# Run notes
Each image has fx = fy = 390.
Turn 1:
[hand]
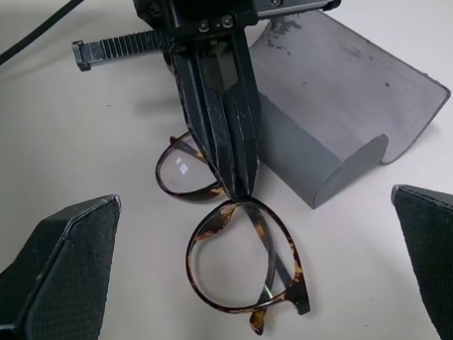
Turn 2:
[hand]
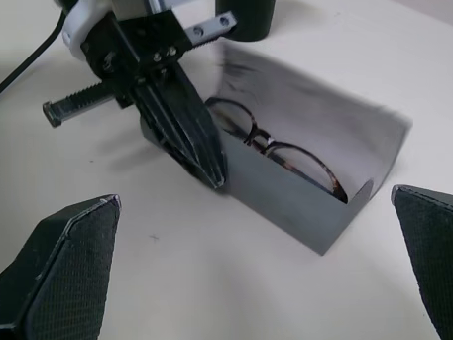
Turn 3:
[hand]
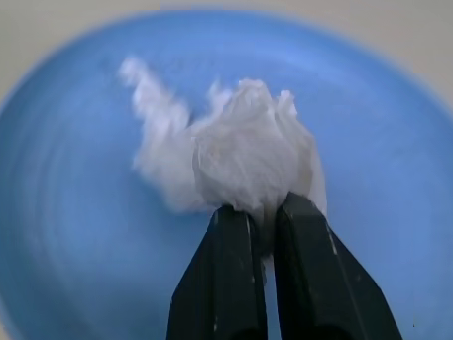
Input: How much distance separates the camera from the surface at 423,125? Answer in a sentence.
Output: It's 19.7 cm away.
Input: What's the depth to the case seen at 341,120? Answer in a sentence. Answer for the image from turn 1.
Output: The case seen at 341,120 sits about 25.0 cm away.
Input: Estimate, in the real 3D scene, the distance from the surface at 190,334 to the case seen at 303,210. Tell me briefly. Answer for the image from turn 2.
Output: Straight line: 9.1 cm.
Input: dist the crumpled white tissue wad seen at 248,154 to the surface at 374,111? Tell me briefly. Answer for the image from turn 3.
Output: 14.3 cm
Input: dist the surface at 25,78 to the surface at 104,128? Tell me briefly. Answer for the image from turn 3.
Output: approx 3.8 cm
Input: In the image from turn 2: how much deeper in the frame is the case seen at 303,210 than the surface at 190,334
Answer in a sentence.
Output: That's about 3.5 cm.
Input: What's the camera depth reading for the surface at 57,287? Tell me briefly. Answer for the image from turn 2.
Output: Close to 6.4 cm.
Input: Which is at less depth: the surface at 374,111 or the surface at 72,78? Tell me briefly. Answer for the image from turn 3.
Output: The surface at 72,78.
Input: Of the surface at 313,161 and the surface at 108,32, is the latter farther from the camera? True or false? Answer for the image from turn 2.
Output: false
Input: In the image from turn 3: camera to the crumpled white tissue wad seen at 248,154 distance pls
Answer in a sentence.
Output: The camera is 9.0 cm from the crumpled white tissue wad seen at 248,154.
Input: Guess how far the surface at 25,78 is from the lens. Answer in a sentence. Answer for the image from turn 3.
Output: The camera is 16.0 cm from the surface at 25,78.
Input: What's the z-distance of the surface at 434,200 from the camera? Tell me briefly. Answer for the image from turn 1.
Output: About 8.6 cm from the camera.
